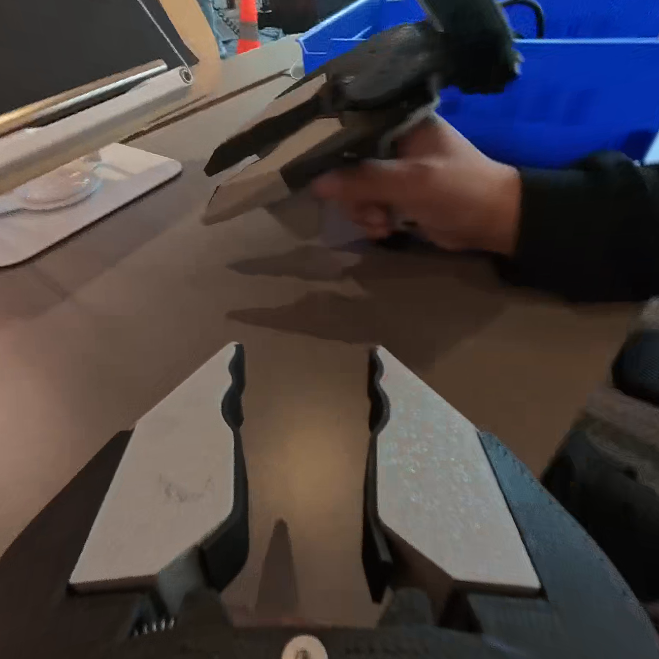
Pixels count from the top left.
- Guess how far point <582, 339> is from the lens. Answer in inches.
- 9.9 in
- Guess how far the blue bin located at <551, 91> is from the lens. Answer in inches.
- 13.2 in
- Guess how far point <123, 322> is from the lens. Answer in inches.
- 11.3 in
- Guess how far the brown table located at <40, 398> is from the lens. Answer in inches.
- 9.4 in
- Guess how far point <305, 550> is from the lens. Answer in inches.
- 6.6 in
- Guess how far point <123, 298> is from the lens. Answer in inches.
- 12.1 in
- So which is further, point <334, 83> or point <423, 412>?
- point <334, 83>
